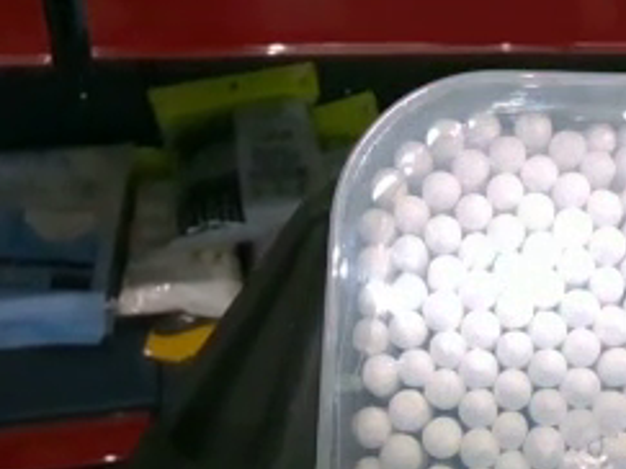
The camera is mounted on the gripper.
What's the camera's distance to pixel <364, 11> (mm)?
387mm from the camera.

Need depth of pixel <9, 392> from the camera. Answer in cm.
Pixel <9, 392> sits about 71.4cm away.

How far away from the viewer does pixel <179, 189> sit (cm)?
Somewhere near 77.5cm.

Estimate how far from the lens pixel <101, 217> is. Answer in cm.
I'd estimate 76.7cm.

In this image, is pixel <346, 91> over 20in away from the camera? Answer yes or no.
Yes.

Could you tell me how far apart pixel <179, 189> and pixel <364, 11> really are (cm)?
Looks like 41.5cm.

